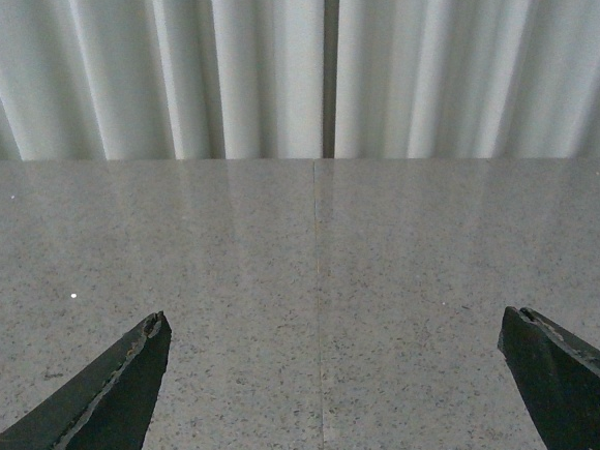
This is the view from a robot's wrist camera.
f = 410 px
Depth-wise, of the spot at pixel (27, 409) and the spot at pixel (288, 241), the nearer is the spot at pixel (27, 409).
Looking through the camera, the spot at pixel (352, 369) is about 290 mm away.
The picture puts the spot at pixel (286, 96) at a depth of 642 mm.
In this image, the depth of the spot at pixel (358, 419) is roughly 256 mm.
